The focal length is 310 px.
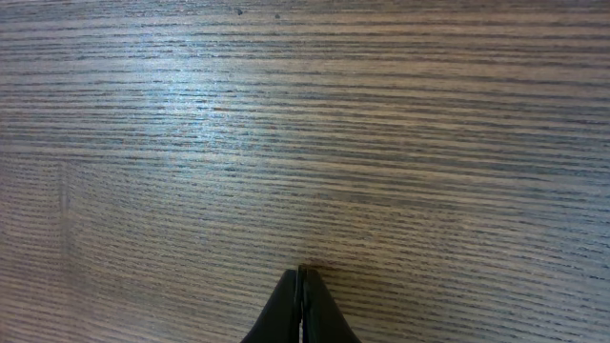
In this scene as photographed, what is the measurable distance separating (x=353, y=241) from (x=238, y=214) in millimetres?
39

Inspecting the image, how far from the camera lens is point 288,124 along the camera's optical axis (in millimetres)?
99

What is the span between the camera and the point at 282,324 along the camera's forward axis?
62 mm

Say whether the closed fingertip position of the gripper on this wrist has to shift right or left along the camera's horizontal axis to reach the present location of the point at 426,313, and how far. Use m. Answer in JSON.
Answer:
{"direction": "right", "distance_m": 0.038}

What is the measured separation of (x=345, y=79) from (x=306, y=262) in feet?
0.193

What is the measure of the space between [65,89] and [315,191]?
3.95 inches

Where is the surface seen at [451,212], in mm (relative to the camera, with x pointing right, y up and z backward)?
(44, -13, -92)

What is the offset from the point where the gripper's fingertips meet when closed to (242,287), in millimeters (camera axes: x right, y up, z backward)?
(-21, -6, -13)

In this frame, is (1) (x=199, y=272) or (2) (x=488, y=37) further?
(1) (x=199, y=272)

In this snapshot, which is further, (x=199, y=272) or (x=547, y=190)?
(x=199, y=272)

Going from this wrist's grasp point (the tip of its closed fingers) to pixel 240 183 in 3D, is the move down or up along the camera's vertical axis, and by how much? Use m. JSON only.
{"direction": "up", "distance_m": 0.031}

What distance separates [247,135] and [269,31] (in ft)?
0.109

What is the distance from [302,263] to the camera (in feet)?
0.329

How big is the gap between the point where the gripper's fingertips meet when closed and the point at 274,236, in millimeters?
18

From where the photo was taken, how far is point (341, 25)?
0.304 feet

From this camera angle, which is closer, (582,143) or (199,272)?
(582,143)

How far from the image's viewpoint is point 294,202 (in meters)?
0.101

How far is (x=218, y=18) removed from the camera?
9.9 centimetres

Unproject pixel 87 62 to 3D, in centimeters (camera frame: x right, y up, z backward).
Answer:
(-7.8, 3.9, -11.1)

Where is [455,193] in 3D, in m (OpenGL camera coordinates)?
(0.045, -0.007, -0.091)

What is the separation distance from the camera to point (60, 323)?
12.3 centimetres

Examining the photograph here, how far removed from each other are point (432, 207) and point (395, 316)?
0.119ft

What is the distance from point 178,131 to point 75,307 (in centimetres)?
8.4

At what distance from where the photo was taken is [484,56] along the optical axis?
0.086 metres

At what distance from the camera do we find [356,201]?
0.095 m
